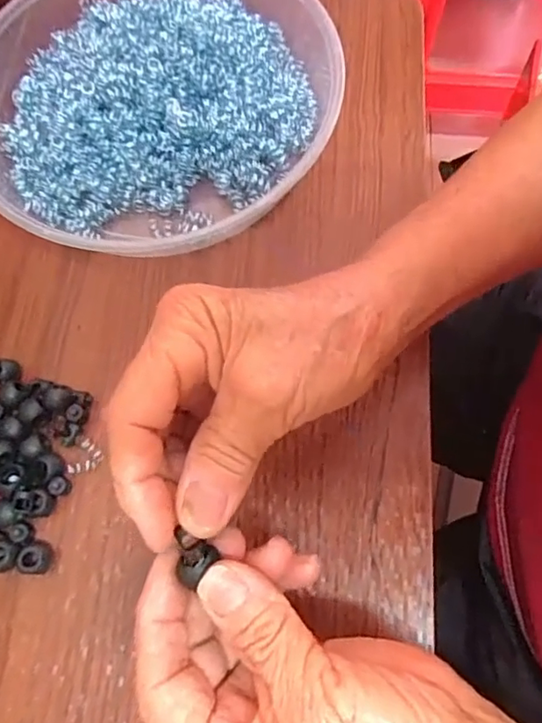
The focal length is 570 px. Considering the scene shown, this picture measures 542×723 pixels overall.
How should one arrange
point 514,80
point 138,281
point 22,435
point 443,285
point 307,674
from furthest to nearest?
point 514,80 > point 138,281 > point 22,435 > point 443,285 > point 307,674

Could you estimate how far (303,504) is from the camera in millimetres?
288

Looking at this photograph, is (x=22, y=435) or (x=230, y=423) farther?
(x=22, y=435)

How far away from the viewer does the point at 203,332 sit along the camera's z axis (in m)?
0.191

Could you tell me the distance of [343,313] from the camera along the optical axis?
0.634 ft

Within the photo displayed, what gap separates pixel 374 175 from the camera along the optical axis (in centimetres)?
33.4

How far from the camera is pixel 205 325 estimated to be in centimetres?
19.1

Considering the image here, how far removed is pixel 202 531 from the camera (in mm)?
193

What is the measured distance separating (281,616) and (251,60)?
0.295 m

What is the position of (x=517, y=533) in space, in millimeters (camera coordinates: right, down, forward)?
(144, 99, 336)

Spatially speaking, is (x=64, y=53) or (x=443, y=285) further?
(x=64, y=53)

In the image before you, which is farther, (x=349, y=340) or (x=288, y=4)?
(x=288, y=4)

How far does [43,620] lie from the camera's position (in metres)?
0.283

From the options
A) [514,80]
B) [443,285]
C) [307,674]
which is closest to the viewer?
[307,674]

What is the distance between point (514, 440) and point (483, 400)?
9.6cm

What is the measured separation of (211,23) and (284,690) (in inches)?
12.84

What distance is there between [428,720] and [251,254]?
237mm

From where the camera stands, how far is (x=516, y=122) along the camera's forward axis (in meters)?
0.265

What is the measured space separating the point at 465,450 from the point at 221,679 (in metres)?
0.302

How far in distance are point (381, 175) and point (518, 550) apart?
23.5cm

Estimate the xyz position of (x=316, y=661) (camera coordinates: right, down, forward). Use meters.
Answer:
(0.014, 0.093, 0.184)

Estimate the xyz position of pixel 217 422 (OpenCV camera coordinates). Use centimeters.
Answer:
(-1.8, 2.1, 19.9)

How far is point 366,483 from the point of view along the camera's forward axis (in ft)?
0.963
